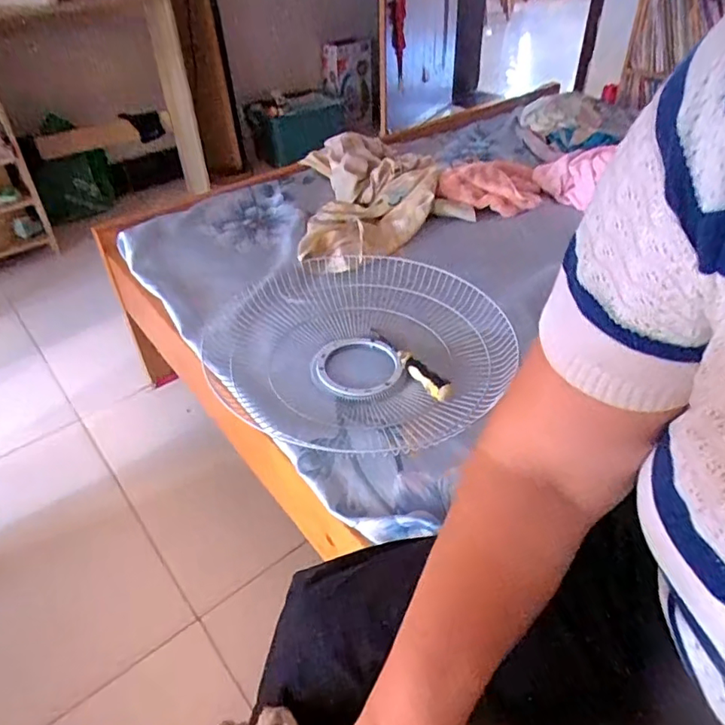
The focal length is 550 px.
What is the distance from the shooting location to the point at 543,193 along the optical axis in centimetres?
116.8

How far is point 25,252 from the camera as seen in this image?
181.1cm

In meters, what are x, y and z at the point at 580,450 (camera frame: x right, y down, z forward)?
(0.119, 0.048, 0.306)

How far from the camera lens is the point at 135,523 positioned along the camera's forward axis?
113.7 centimetres

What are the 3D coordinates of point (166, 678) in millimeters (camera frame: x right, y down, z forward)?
(-314, 504, 892)

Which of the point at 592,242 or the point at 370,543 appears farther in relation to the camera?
the point at 370,543

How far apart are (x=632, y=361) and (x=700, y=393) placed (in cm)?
3.2

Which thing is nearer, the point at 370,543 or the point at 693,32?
the point at 370,543

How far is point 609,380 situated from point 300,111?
215.6cm

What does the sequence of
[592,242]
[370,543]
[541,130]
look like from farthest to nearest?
1. [541,130]
2. [370,543]
3. [592,242]

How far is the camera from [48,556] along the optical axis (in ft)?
3.421

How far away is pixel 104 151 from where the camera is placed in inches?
75.62

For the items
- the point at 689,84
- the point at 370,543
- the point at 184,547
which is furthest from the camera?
the point at 184,547

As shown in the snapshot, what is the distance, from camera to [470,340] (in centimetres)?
82.4

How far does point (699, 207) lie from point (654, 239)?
0.073 feet

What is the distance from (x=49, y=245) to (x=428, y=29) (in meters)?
1.813

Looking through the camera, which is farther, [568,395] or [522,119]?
[522,119]

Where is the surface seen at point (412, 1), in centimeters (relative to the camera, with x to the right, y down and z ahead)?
(20.7, -148.2, 225.0)

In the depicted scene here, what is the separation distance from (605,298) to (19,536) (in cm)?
114.7

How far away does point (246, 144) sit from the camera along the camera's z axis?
2.178 meters

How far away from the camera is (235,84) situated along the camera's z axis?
2.021 metres

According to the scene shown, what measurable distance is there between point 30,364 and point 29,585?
2.078ft

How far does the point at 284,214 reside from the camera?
115.3cm
